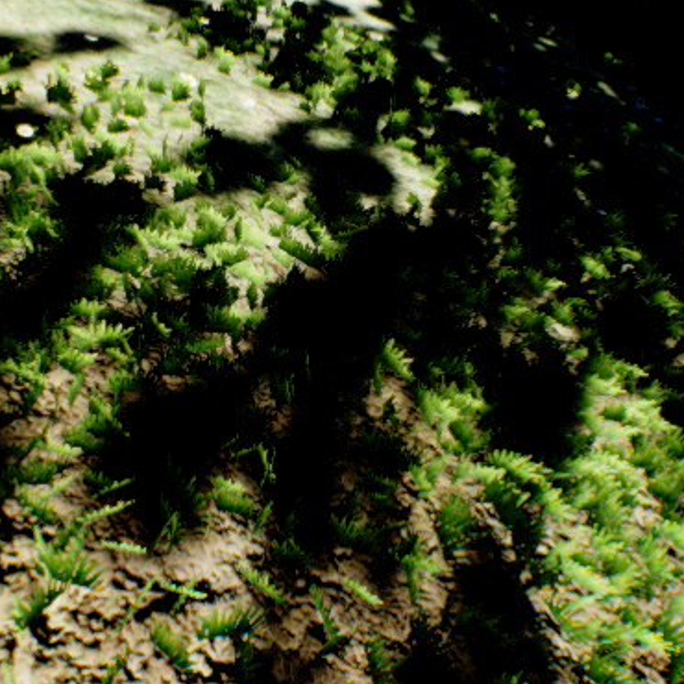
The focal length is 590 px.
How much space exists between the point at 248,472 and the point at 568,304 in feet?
4.72

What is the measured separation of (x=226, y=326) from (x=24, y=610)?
0.83 metres

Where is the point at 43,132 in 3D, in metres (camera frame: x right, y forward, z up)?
(-1.09, 1.98, 0.77)

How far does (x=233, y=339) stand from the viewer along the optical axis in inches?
65.7

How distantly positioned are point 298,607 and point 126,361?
0.66 m

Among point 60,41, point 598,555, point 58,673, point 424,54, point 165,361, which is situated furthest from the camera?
point 424,54

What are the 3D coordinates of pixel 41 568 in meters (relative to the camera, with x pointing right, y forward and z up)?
(-0.58, 1.15, -0.43)

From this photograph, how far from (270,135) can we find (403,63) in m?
1.62

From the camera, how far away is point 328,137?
2651mm

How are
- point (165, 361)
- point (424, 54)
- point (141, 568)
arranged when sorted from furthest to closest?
point (424, 54) > point (165, 361) > point (141, 568)

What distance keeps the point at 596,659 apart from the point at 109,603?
1109 millimetres

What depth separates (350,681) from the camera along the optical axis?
4.24 feet

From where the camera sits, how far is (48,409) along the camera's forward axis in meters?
1.36

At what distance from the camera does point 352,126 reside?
279 cm

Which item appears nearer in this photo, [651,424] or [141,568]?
[141,568]

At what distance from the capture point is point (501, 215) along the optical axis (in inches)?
102

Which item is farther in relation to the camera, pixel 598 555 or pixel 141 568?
pixel 598 555

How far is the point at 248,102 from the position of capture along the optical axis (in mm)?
2493

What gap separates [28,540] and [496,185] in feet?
8.28

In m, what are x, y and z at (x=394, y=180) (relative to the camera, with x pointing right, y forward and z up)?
(0.23, 2.60, 0.73)

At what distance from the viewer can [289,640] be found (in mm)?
1287

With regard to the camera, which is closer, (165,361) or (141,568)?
(141,568)

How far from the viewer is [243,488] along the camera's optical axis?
139 cm
